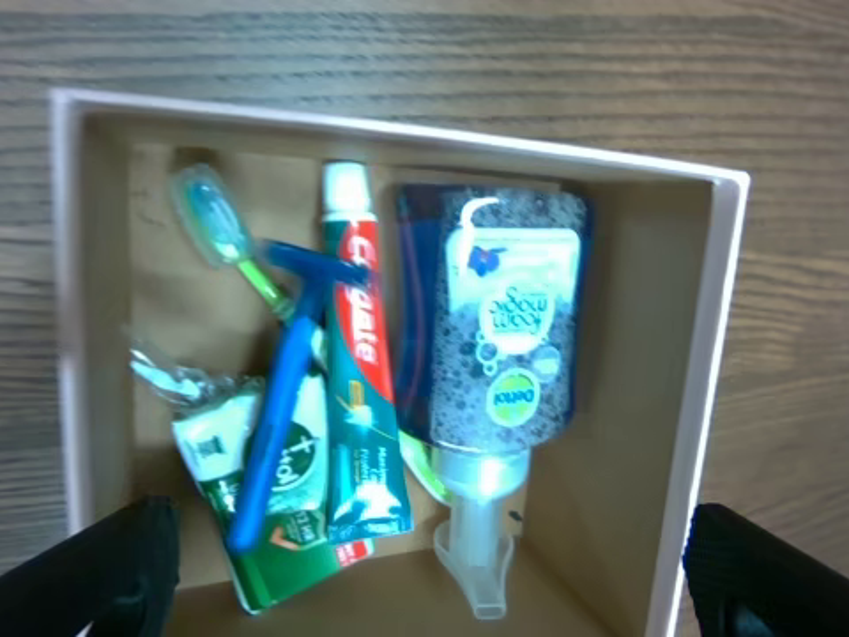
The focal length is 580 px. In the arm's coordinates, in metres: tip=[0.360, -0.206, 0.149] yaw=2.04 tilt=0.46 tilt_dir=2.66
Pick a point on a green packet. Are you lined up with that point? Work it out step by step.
Green packet: at (296, 558)
Going straight down, the gripper lands at: (303, 348)
Error right in the image: about -0.006 m
Error up in the image: about -0.085 m
Image right, in the arm's axes = (cos(yaw), sin(yaw)) = (cos(2.04), sin(2.04)) = (-0.452, 0.892)
Image up, in the arm's axes = (-sin(yaw), cos(yaw)) = (-0.892, -0.452)
Move = error right * image right + error up * image up = -0.006 * (-0.452, 0.892) + (-0.085) * (-0.892, -0.452) = (0.079, 0.033) m
Goal = tip + move = (0.360, -0.206) + (0.079, 0.033) = (0.439, -0.173) m
Length of the move = sqrt(0.079^2 + 0.033^2) = 0.086 m
Lined up (within 0.02 m)? 0.086 >= 0.02, so no
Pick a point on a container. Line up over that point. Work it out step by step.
Container: at (602, 506)
Going straight down, the gripper lands at: (303, 348)
Error right in the image: about 0.119 m
Error up in the image: about -0.073 m
Image right, in the arm's axes = (cos(yaw), sin(yaw)) = (cos(2.04), sin(2.04)) = (-0.452, 0.892)
Image up, in the arm's axes = (-sin(yaw), cos(yaw)) = (-0.892, -0.452)
Move = error right * image right + error up * image up = 0.119 * (-0.452, 0.892) + (-0.073) * (-0.892, -0.452) = (0.011, 0.139) m
Goal = tip + move = (0.360, -0.206) + (0.011, 0.139) = (0.371, -0.067) m
Length of the move = sqrt(0.011^2 + 0.139^2) = 0.139 m
Lined up before moving (within 0.02 m)? 0.139 >= 0.02, so no
